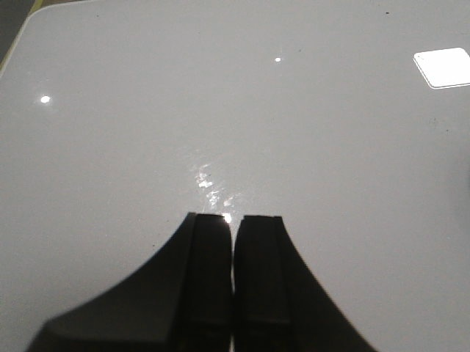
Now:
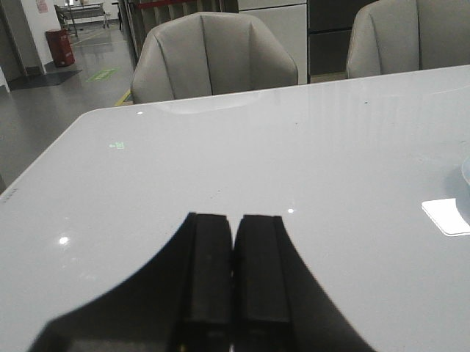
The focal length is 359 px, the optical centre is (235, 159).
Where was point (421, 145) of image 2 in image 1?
[451, 102]
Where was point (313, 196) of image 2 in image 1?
[322, 190]
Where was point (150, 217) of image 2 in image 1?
[135, 216]
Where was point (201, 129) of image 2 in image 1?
[183, 55]
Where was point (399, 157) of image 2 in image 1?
[423, 123]
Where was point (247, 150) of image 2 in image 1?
[242, 101]
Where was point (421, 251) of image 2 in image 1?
[439, 285]
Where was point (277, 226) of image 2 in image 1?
on the gripper
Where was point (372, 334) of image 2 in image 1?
out of view
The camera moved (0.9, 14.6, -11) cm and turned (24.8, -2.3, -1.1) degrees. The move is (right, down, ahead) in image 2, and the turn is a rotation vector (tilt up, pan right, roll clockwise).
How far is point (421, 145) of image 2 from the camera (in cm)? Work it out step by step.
In image 1: (451, 102)
Lens distortion: small
With the camera's turn undone = (451, 102) rotated by (-24.8, 2.3, 1.1) degrees = (478, 266)
Disparity in y = 266 - 145 = 121 px
Pixels from centre = 266 - 159 = 107 px
Depth = (focal length * move down - pixels from centre * move ahead) / disparity = (359 * 14.6 - 107 * (-11)) / 121 = (5241.4 - (-1177)) / 121 = 6418.4 / 121 = 53.0 cm
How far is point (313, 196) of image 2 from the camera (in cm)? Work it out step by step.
In image 1: (322, 190)
Lens distortion: small
With the camera's turn undone = (322, 190) rotated by (-24.8, 2.3, 1.1) degrees = (350, 368)
Disparity in y = 368 - 196 = 172 px
Pixels from centre = 368 - 159 = 209 px
Depth = (focal length * move down - pixels from centre * move ahead) / disparity = (359 * 14.6 - 209 * (-11)) / 172 = (5241.4 - (-2299)) / 172 = 7540.4 / 172 = 43.8 cm
